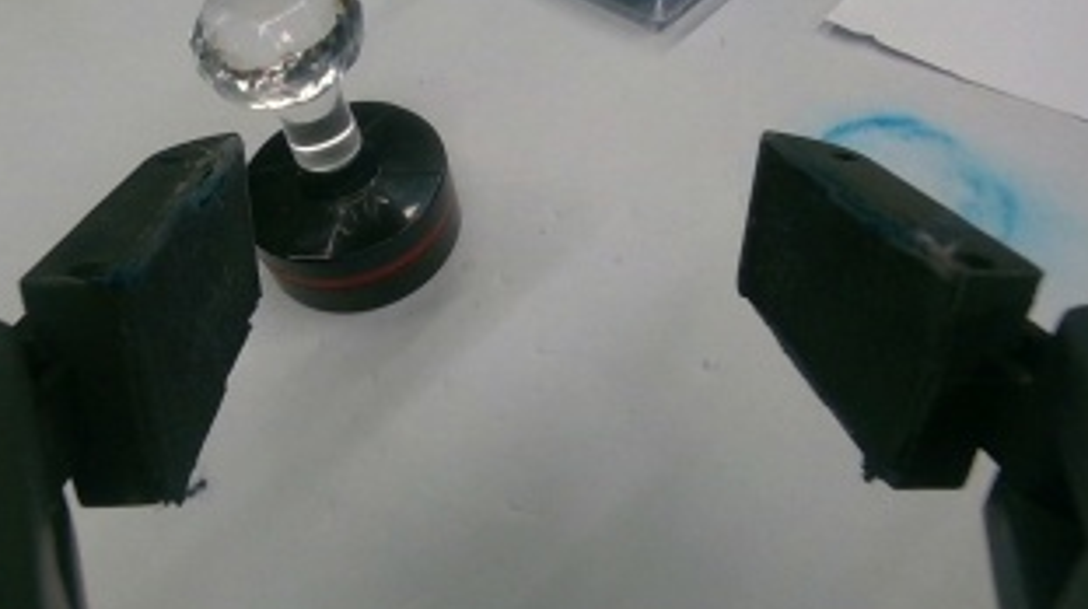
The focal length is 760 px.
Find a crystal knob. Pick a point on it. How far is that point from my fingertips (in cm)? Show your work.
Where the fingertips would meet: at (496, 202), depth ≈ 10.8 cm
Crystal knob: at (278, 29), depth ≈ 14.5 cm
Forward = object depth - fingertip depth = 14.5 - 10.8 = 3.7 cm
Right of the fingertips ≈ -4.0 cm
Down from the fingertips ≈ -3.5 cm
Straight-line distance = sqrt(forward^2 + right^2 + down^2) = sqrt(3.7^2 + (-4.0)^2 + (-3.5)^2) = 6.5 cm
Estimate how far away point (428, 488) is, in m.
0.158
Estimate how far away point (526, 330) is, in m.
0.179
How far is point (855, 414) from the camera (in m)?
0.087
